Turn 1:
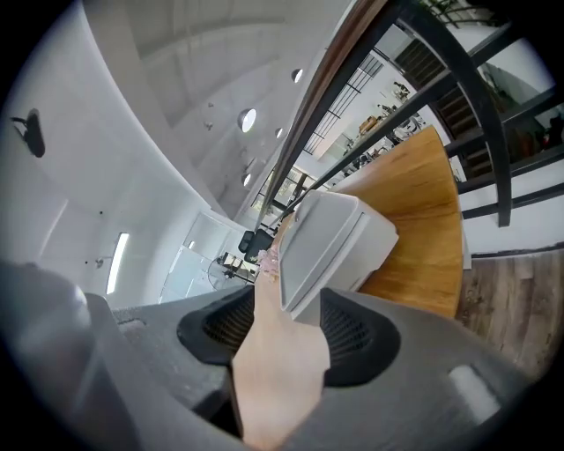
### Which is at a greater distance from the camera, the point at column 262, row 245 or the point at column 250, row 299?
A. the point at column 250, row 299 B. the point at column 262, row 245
B

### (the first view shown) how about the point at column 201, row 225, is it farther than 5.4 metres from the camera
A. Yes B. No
B

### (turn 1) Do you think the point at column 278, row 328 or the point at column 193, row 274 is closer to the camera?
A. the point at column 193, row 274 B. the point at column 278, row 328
B

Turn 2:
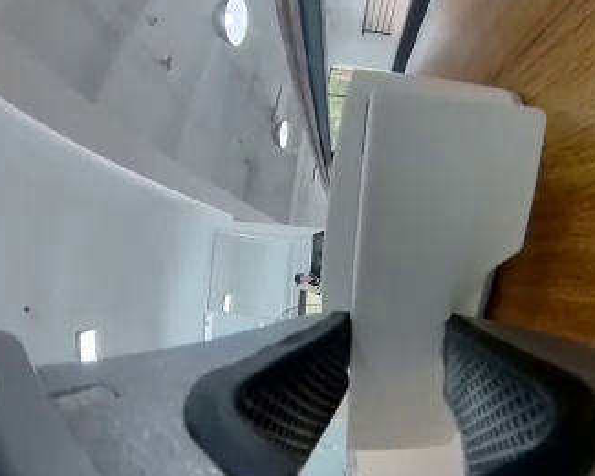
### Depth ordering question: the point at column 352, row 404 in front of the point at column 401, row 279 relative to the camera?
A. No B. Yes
A

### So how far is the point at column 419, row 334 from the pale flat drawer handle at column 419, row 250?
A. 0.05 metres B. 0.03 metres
B

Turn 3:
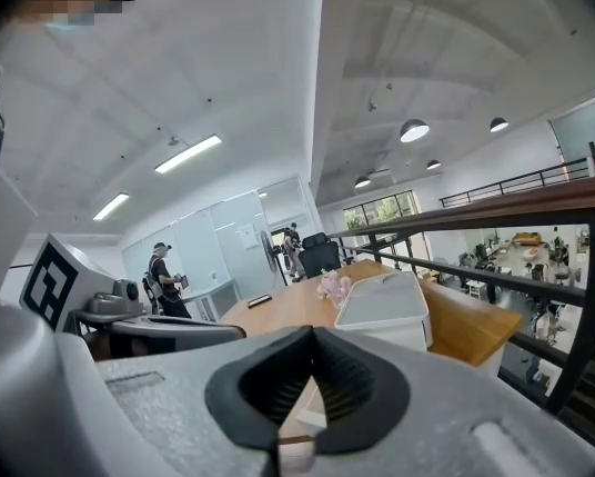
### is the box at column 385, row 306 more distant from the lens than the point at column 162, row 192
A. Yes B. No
B

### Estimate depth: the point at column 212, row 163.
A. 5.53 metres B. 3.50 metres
B

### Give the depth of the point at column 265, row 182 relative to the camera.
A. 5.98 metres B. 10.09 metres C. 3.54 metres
C

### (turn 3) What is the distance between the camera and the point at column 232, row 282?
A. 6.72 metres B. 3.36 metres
B

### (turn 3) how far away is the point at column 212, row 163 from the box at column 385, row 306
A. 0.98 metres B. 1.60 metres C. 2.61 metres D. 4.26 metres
D

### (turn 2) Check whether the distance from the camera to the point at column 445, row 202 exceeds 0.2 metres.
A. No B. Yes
A

